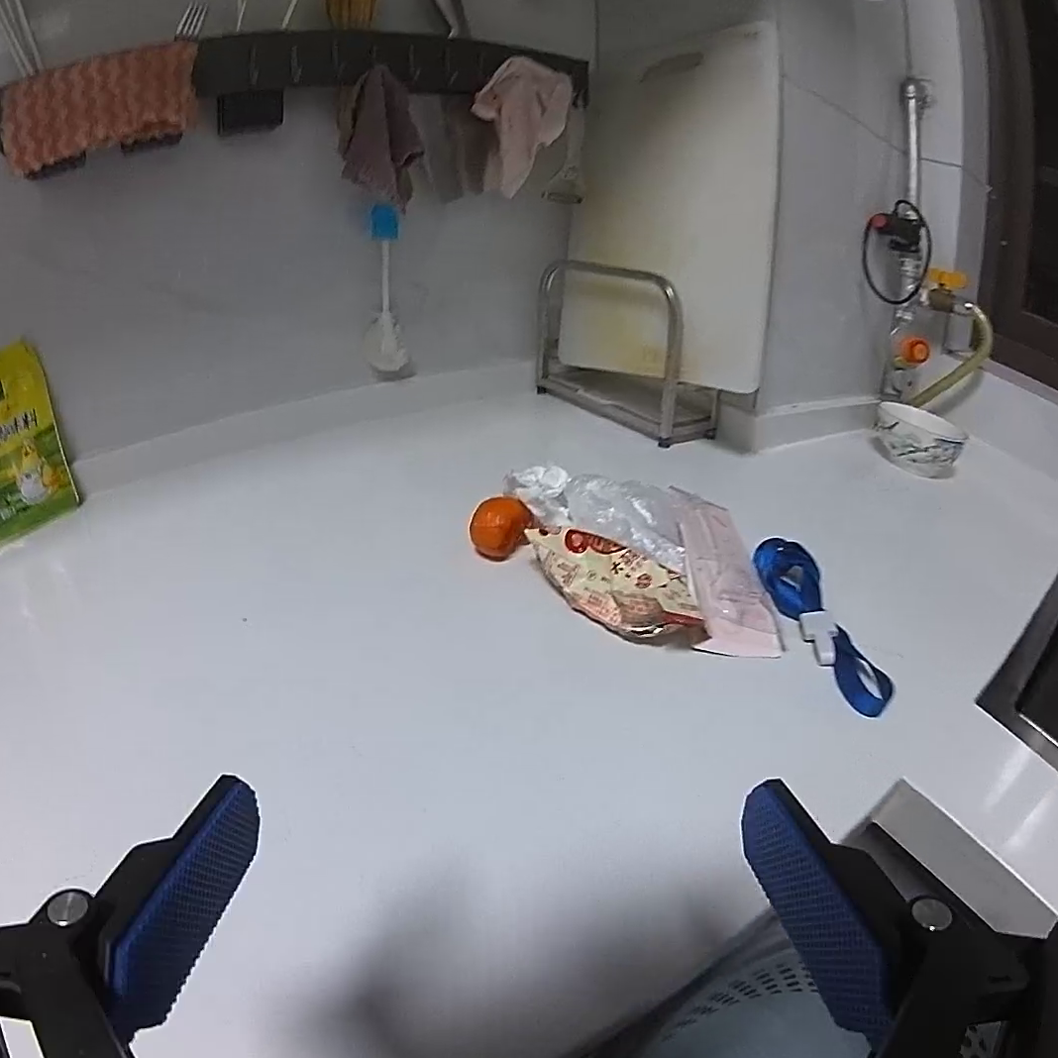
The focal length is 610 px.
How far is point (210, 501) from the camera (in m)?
0.473
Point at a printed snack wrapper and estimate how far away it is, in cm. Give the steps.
Pixel: (625, 589)
Edges: (594, 620), (630, 550)
Size in the image = sqrt((630 - 594)**2 + (620 - 550)**2) = 79 px
Physical size ~ 4.4 cm
Distance = focal length * physical size / size in the image = 610 * 4.4 / 79 = 34.0 cm
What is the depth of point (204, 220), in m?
0.430
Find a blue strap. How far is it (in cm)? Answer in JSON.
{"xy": [785, 563], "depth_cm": 35.2}
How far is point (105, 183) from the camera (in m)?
0.355
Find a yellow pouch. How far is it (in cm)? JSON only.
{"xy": [3, 456], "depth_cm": 40.9}
